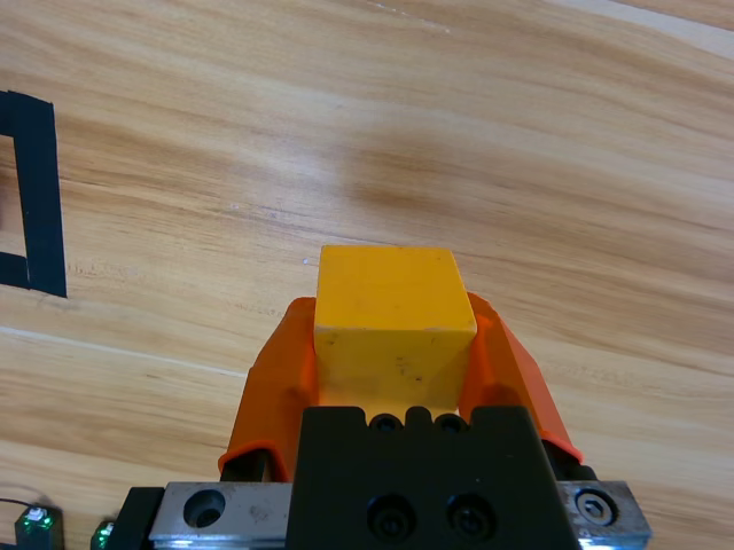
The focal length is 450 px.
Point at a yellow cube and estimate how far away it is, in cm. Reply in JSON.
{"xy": [392, 322], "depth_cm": 11.3}
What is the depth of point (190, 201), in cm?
22.1
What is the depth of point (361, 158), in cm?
21.0
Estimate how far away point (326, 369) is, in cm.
11.9
